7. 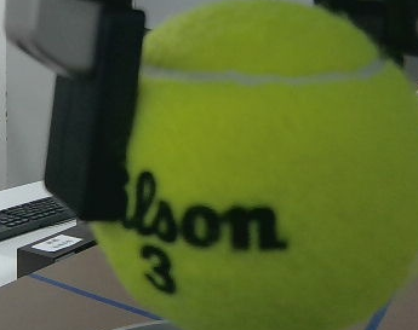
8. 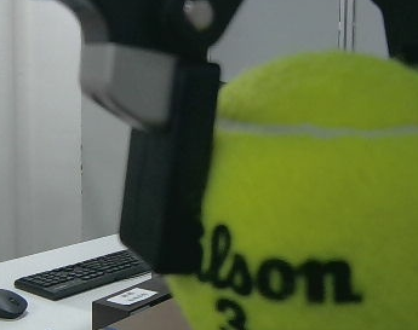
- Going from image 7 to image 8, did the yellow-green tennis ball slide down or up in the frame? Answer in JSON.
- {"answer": "down"}
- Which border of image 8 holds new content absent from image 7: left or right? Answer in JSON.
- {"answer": "left"}
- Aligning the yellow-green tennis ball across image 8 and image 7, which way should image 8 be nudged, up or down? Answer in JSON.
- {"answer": "up"}
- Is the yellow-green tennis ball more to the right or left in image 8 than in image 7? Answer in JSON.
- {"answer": "right"}
